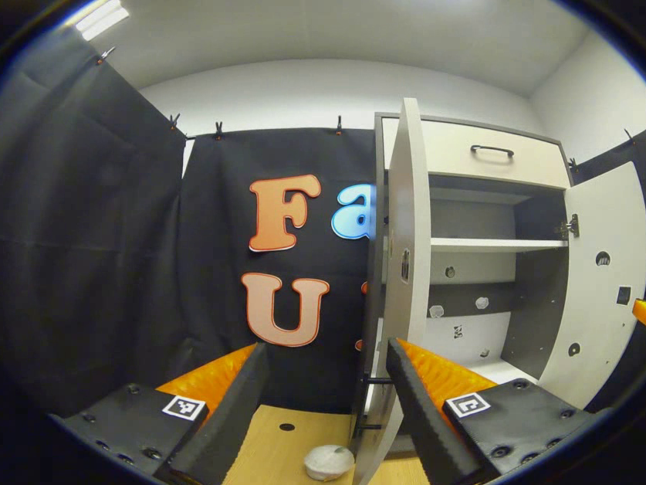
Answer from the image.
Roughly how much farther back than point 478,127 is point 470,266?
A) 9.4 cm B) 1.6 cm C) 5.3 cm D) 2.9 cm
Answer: A)
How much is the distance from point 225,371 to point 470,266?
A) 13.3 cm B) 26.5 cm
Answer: B)
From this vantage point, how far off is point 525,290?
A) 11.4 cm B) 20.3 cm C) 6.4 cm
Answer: B)
